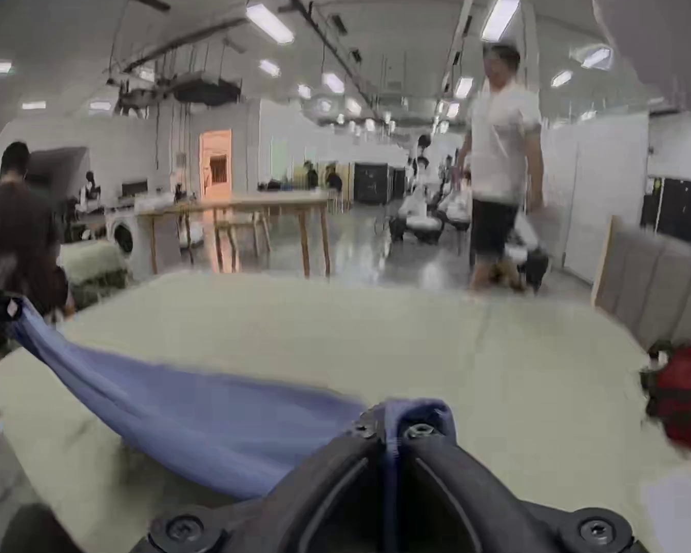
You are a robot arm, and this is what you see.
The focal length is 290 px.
point x=619, y=340 distance from viewpoint: 0.6 m
range to point x=608, y=208: 1.9 m
camera-nearest of point x=475, y=377 and point x=520, y=221: Point x=475, y=377
which nearer point x=372, y=34 vs point x=188, y=299: Point x=188, y=299
depth of point x=528, y=291: 2.2 m
point x=520, y=221 distance from point x=528, y=291: 0.6 m
real distance point x=188, y=299 to point x=372, y=34: 7.9 m
